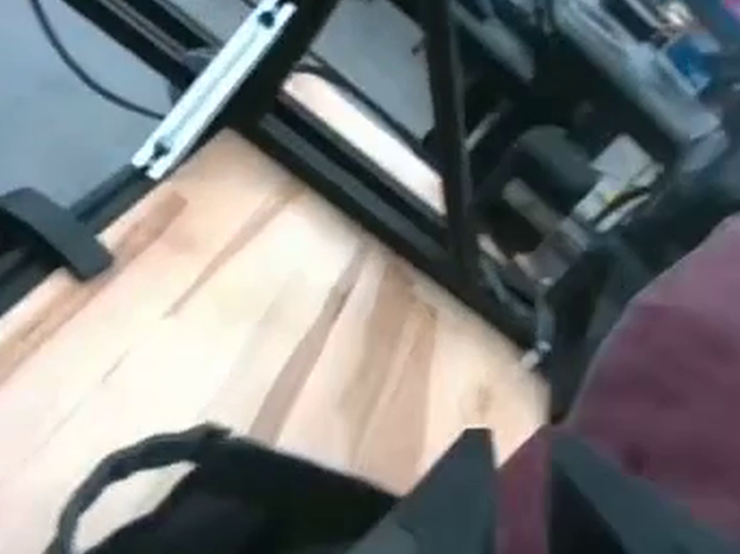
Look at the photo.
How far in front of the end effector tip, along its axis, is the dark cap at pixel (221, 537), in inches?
That'd be 5.6 in.
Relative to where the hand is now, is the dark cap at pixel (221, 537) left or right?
The dark cap at pixel (221, 537)? left.
